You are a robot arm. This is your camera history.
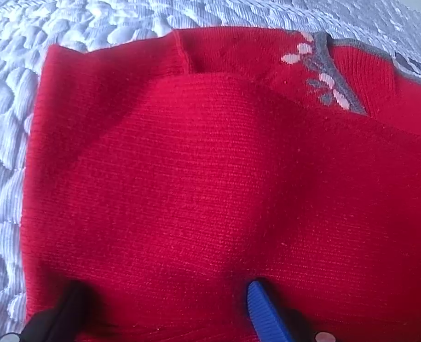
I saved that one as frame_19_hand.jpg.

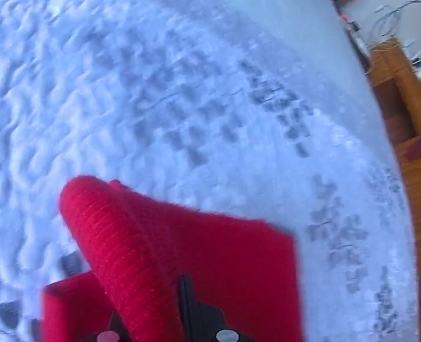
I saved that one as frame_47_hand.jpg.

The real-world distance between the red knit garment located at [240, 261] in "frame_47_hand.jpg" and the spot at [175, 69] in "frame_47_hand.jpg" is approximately 22.2 cm.
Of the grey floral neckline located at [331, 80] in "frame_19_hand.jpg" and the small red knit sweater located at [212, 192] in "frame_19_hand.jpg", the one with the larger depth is the grey floral neckline.
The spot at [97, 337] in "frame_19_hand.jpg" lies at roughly 8.7 cm from the camera.
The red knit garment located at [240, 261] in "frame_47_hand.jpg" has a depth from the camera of 24.8 cm.
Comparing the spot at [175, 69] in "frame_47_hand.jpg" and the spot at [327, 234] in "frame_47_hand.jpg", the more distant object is the spot at [327, 234] in "frame_47_hand.jpg".
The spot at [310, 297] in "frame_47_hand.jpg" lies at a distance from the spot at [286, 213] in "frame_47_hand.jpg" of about 11.7 cm.
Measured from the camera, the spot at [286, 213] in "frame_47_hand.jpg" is 35.7 cm away.
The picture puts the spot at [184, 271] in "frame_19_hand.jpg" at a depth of 9.7 cm.
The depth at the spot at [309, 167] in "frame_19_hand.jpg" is 12.2 cm.
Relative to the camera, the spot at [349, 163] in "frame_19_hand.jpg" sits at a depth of 12.9 cm.
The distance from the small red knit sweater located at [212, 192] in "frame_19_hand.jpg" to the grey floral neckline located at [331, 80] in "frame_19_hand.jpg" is 12.6 cm.
